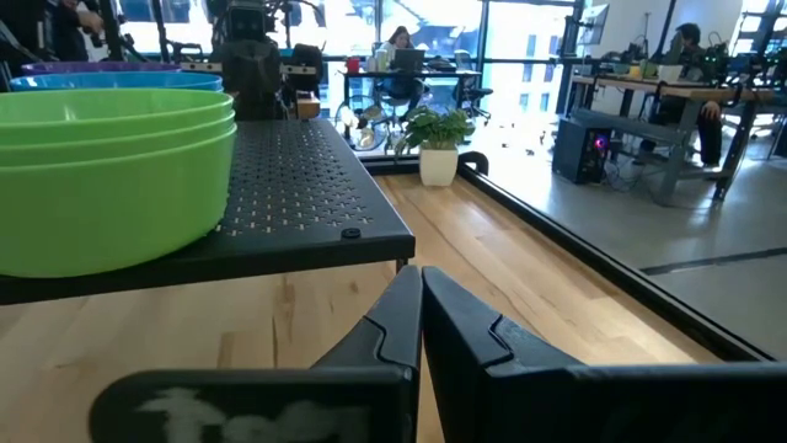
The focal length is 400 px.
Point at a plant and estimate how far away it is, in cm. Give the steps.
Position in the image: (435, 131)
Endpoints: (406, 131), (471, 125)
Size in the image = sqrt((471 - 406)^2 + (131 - 125)^2) = 65 px
True size: about 10.9 cm
Depth = focal length * true size / size in the image = 400 * 10.9 / 65 = 67.1 cm
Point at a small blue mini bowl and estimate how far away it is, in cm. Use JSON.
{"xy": [42, 80], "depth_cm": 25.9}
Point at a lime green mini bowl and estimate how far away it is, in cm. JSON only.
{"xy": [91, 149], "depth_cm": 12.2}
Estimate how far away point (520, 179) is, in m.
3.57
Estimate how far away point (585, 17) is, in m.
3.99
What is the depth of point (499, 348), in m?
0.06
